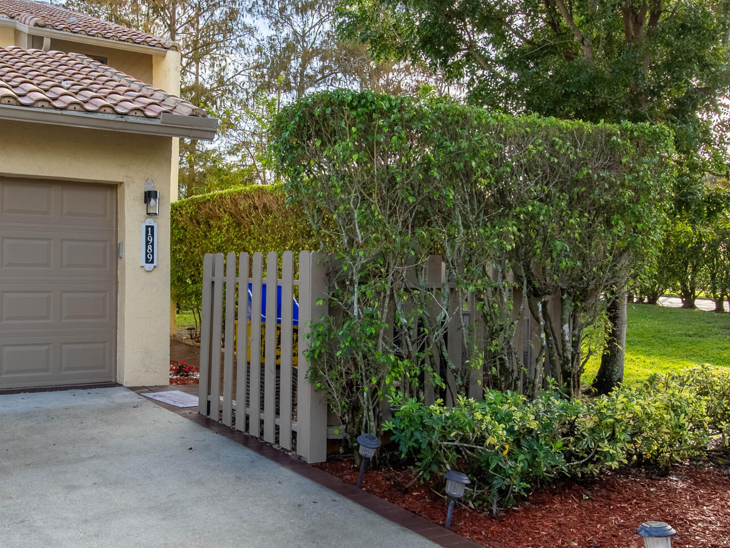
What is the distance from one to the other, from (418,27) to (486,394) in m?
4.43

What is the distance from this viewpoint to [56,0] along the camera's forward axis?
18.4 metres

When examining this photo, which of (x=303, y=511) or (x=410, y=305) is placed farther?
(x=410, y=305)

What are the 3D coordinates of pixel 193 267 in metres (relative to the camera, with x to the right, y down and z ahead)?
(-2.56, -0.09, 10.70)

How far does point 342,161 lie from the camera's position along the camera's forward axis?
5.06 m

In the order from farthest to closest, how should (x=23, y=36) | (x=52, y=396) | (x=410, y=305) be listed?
(x=23, y=36)
(x=52, y=396)
(x=410, y=305)

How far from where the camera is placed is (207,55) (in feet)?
60.8

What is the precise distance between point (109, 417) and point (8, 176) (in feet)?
8.92

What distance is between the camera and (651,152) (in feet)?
20.1

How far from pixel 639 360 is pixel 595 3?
516 cm

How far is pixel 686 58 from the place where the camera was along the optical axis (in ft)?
23.8

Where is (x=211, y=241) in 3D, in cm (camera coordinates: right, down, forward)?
(-226, -46, 1060)

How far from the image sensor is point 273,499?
4.67 m

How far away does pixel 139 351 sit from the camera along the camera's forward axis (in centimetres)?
784

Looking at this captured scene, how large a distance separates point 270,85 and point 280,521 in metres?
16.3

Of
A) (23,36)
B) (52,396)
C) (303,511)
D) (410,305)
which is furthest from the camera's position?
(23,36)

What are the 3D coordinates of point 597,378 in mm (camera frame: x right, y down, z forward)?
(2149, 1013, 7544)

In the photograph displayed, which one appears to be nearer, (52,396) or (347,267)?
(347,267)

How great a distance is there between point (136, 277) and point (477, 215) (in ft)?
13.2

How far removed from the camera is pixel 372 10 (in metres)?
8.69

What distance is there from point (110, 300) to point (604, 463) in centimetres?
515

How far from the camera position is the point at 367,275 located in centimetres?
536

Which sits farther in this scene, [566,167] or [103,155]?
[103,155]
